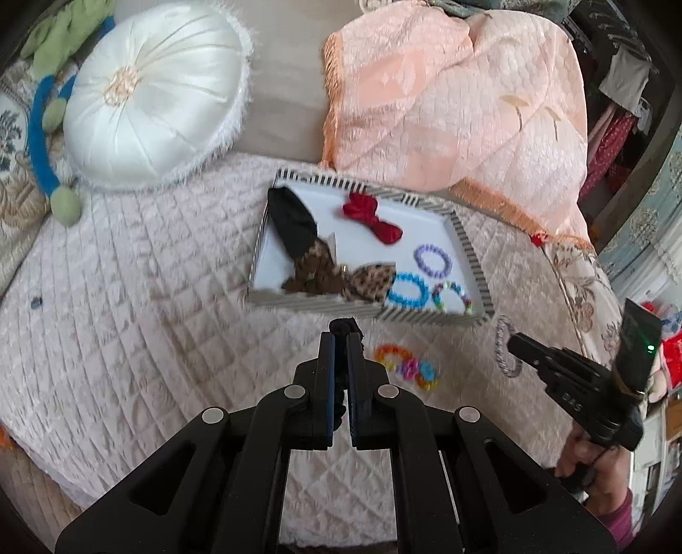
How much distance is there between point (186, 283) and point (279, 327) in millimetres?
126

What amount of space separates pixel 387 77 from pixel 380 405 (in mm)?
489

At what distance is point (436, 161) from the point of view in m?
0.46

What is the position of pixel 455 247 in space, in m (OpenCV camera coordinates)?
(0.210, -0.057, 0.437)

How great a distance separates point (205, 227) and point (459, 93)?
0.53 metres

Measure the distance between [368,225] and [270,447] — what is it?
0.37 metres

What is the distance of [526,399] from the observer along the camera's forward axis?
0.29m

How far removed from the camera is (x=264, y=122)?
44.9 centimetres

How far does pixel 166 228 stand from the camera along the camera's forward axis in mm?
310

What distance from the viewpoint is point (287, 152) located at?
0.50m

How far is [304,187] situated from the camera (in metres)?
0.41

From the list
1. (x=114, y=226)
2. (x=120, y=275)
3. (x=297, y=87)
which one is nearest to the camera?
(x=120, y=275)

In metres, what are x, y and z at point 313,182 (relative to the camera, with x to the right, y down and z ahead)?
(-0.039, -0.159, 0.407)

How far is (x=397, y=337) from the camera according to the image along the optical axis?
0.31m

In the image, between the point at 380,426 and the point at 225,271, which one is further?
the point at 225,271

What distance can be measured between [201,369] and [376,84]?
493mm

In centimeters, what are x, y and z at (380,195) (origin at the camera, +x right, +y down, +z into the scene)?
(7.3, -14.3, 43.1)

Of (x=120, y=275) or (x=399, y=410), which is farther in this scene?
(x=120, y=275)

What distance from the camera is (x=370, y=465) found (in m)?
0.21

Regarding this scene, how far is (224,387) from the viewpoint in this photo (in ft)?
0.73

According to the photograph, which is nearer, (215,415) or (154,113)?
(215,415)

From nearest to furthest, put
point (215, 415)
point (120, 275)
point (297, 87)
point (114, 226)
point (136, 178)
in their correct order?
1. point (215, 415)
2. point (120, 275)
3. point (114, 226)
4. point (136, 178)
5. point (297, 87)

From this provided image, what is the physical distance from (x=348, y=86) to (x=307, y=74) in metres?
0.09
